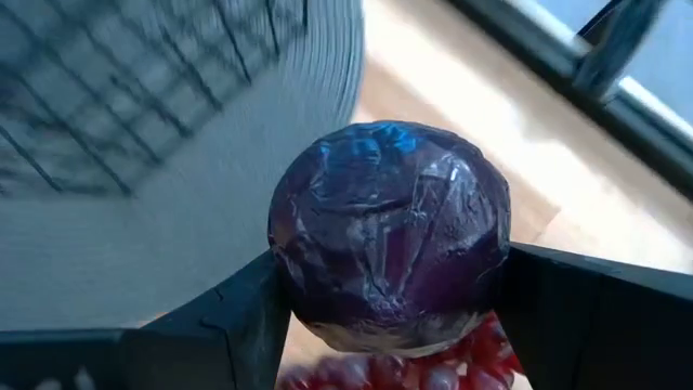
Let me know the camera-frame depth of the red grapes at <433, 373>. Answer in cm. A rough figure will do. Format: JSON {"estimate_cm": 17}
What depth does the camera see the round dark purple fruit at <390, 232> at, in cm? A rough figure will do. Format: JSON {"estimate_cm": 8}
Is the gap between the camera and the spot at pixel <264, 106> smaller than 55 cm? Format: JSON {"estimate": true}
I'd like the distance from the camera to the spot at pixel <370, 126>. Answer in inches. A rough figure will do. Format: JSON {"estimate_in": 4}
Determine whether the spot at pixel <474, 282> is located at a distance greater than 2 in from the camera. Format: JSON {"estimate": true}
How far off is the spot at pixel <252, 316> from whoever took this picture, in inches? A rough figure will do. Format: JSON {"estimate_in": 3}
